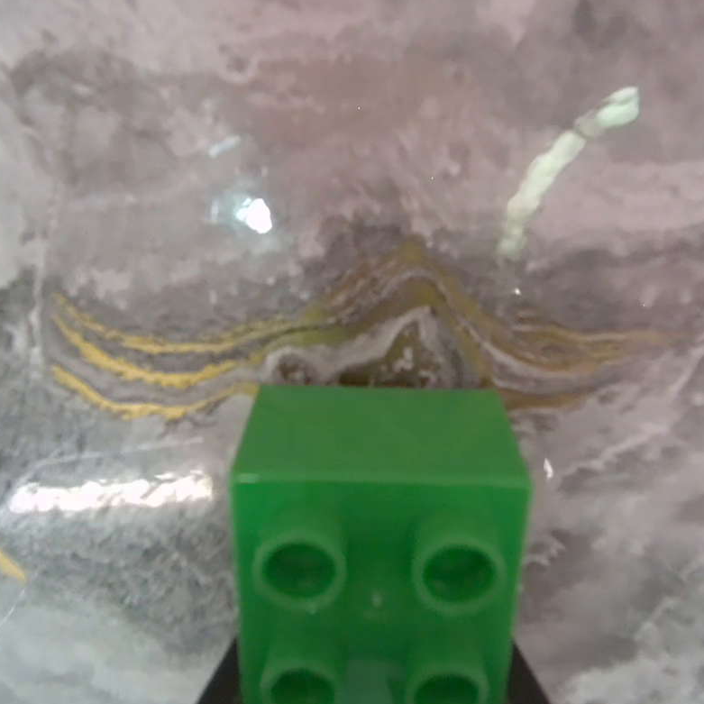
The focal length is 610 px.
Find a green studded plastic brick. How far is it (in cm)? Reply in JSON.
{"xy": [378, 480], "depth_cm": 6.4}
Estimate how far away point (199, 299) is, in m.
0.079
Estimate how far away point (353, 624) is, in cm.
6.9
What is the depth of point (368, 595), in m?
0.067
